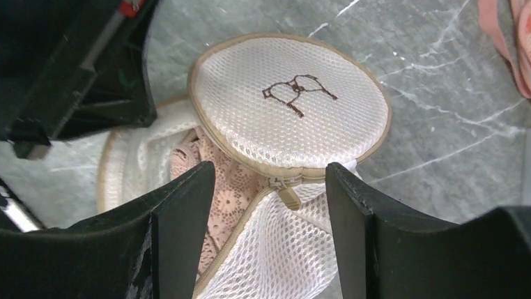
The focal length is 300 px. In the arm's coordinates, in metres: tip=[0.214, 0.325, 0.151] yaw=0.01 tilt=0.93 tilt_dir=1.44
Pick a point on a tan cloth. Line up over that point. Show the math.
Tan cloth: at (240, 183)
Going straight down, the gripper lands at: (261, 164)
Gap right in the picture: about -0.011 m
Gap up in the picture: about -0.015 m
Picture right, in the arm's axes = (cos(yaw), sin(yaw)) = (cos(0.01), sin(0.01)) = (1.000, 0.010)
Picture up, in the arm's axes = (-sin(yaw), cos(yaw)) = (-0.010, 1.000)
Move = gap right * picture right + gap up * picture up = -0.011 * (1.000, 0.010) + (-0.015) * (-0.010, 1.000) = (-0.011, -0.015) m
Goal = tip + move = (0.214, 0.325) + (-0.011, -0.015) = (0.203, 0.310) m
Distance to move = sqrt((-0.011)^2 + (-0.015)^2) = 0.019 m
Lined up to begin with (within 0.02 m)? 0.019 < 0.02, so yes
